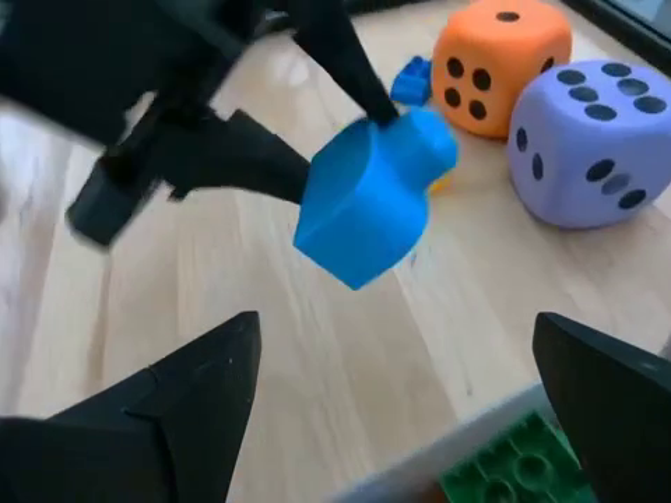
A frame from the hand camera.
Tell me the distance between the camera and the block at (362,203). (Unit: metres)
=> 0.154
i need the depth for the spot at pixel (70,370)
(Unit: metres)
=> 0.272
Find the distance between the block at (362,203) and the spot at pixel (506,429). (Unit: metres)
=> 0.101
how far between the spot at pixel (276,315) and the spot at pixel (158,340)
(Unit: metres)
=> 0.072
